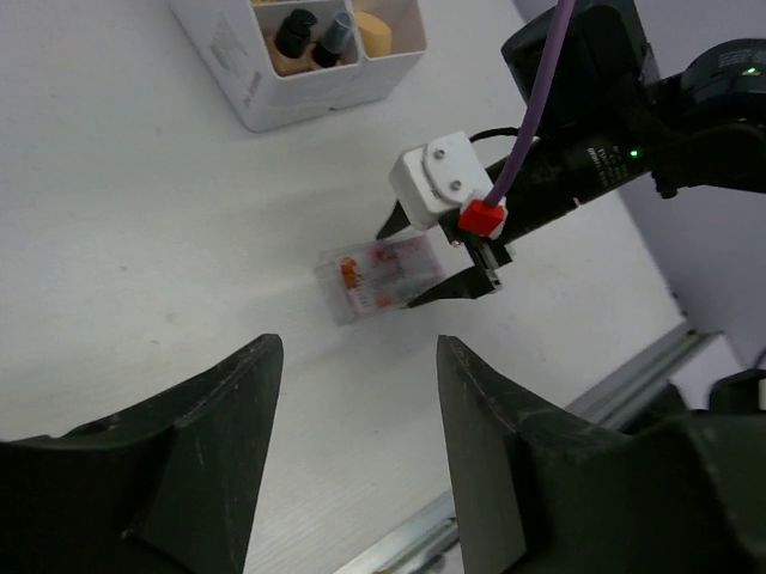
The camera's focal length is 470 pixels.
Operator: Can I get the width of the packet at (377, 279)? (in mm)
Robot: It's about 64 millimeters across.
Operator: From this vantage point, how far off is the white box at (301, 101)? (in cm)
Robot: Somewhere near 39.7 centimeters.
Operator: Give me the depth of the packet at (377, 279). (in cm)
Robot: 40.3 centimeters.
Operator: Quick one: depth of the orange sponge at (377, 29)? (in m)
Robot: About 0.409 meters from the camera.
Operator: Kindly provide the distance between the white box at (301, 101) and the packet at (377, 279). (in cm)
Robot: Roughly 16.5 centimeters.
